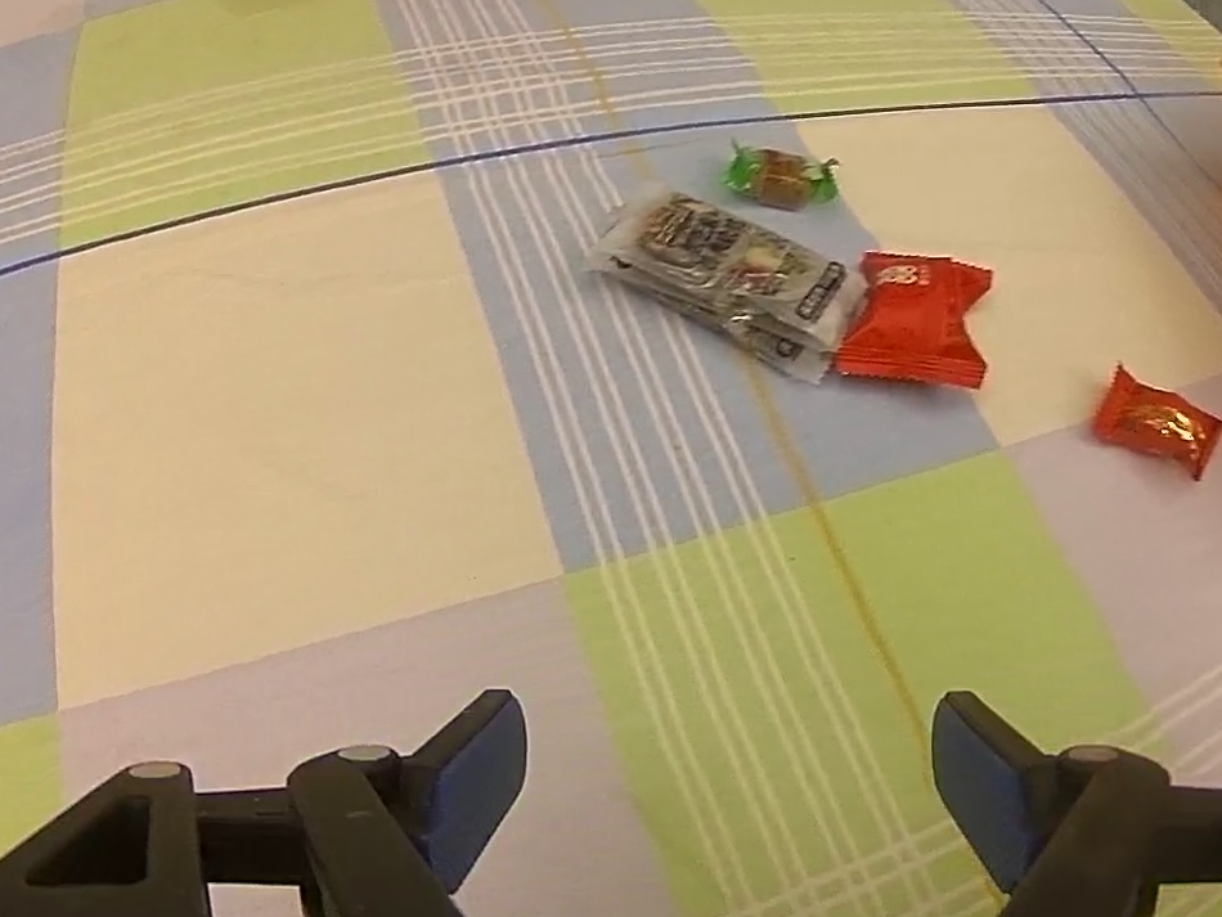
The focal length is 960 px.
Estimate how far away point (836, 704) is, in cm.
25.0
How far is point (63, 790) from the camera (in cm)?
19.3
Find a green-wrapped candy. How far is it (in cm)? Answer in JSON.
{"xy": [784, 175], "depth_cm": 34.5}
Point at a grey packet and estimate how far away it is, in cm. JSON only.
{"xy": [724, 277], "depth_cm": 29.9}
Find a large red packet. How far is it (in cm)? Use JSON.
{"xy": [916, 318], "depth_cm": 30.2}
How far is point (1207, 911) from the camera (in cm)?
22.8
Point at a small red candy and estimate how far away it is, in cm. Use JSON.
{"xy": [1157, 422], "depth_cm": 30.9}
